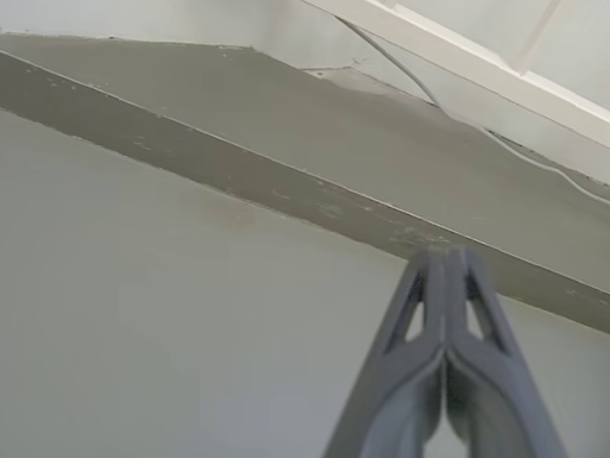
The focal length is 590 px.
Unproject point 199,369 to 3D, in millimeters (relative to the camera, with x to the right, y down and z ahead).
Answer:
(-100, 135, 589)

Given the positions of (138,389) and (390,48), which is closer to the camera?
(138,389)

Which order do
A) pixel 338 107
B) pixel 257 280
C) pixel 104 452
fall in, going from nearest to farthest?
pixel 104 452 < pixel 257 280 < pixel 338 107

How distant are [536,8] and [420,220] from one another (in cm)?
44.8

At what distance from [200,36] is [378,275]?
0.423 m

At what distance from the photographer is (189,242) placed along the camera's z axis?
0.702 m

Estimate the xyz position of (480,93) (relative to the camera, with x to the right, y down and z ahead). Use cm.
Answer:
(30.0, -23.6, 96.9)

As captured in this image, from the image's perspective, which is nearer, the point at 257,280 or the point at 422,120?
the point at 257,280

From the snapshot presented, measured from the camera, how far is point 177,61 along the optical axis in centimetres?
81.6

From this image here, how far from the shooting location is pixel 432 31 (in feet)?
2.374

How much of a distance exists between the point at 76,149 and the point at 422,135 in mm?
479

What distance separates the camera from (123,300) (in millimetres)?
620

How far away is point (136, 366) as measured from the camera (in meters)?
0.574

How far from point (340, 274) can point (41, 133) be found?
1.270 ft

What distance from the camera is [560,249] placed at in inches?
31.98

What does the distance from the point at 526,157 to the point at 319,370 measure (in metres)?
0.508

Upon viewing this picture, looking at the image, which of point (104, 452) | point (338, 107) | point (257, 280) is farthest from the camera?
point (338, 107)

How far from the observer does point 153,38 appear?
830mm

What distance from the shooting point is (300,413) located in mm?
587

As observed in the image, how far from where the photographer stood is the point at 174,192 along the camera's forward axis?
0.748 meters

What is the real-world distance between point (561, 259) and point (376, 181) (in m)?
0.295

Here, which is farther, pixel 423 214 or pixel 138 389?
pixel 423 214

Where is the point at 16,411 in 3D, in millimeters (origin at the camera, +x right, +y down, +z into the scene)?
(-231, 148, 516)
